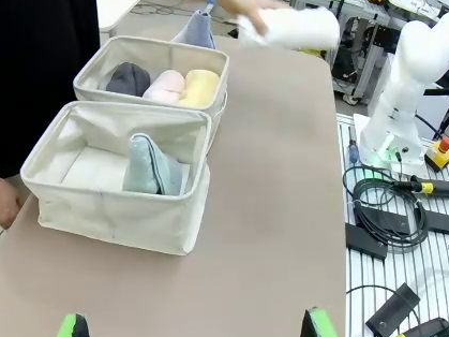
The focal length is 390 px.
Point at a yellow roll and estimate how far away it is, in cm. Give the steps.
Position in the image: (200, 86)
Edge pixels: (185, 85), (216, 93)
Apparent size = sqrt((216 - 185)^2 + (93 - 85)^2) = 32 px
Physical size ≈ 6.8 cm
Distance = focal length * physical size / apparent size = 390 * 6.8 / 32 = 82.9 cm
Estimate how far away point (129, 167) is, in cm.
52.7
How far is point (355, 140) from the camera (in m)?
1.085
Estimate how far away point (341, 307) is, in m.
0.591
